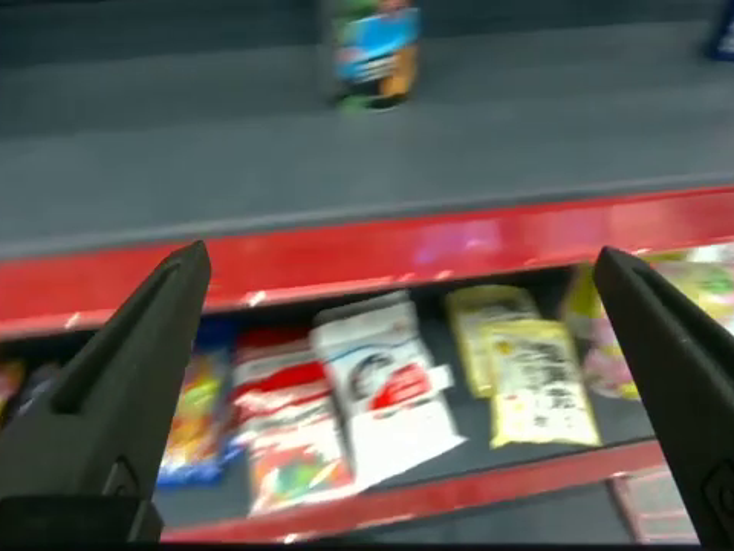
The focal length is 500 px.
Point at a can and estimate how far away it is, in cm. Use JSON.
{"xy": [370, 46], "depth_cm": 36.2}
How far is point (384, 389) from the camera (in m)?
0.645
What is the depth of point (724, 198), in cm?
32.7
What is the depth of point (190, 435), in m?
0.610
